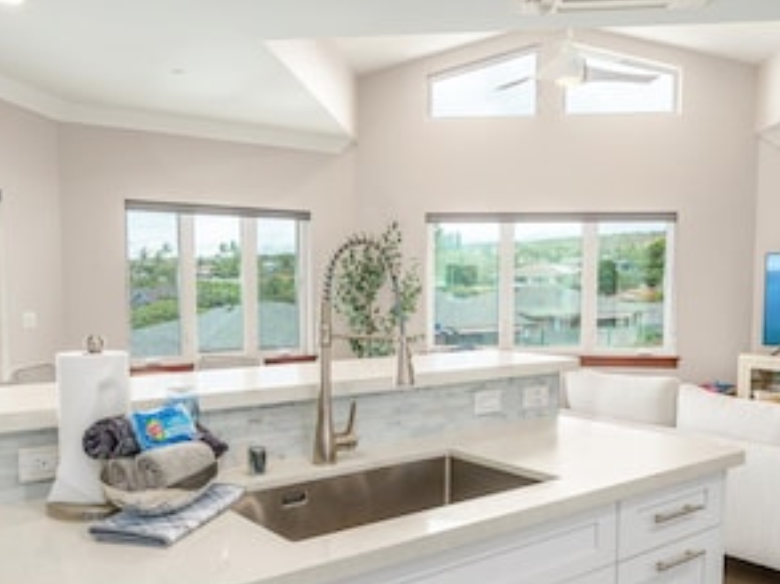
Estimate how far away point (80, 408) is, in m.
1.400
